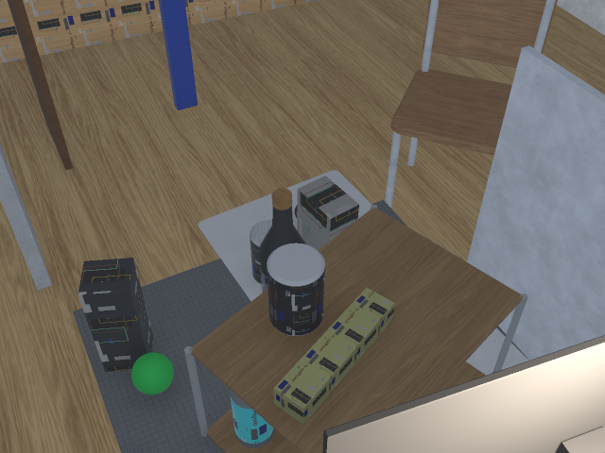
### Where along the depth axis is pixel (274, 435), counting from the camera?
[1] 1.025 m
[2] 0.500 m
[1]

### Find the depth of the ball at pixel (152, 373).
[1] 0.579 m
[2] 1.041 m
[3] 0.322 m
[2]

### How far from the camera would you say the box at pixel (333, 355) is?
[1] 0.830 m
[2] 0.422 m
[1]

### checking depth order, pixel (555, 388) or pixel (168, 367) nearer the camera?
[1] pixel (555, 388)
[2] pixel (168, 367)
[1]

### Roughly how far is the box at pixel (333, 355) from the can at pixel (296, 289) in the actual scene?
[1] 0.050 m
[2] 0.094 m
[2]

### If I'm looking through this camera, how far away is the can at pixel (296, 289)?
[1] 1.487 m
[2] 0.826 m
[2]

### How much is the distance from pixel (143, 273) to the ball at pixel (152, 373)?
[1] 0.776 m
[2] 1.417 m
[2]

### Measure how far pixel (555, 388) and pixel (272, 335) are from each other.
[1] 0.691 m
[2] 1.224 m
[3] 0.390 m
[3]

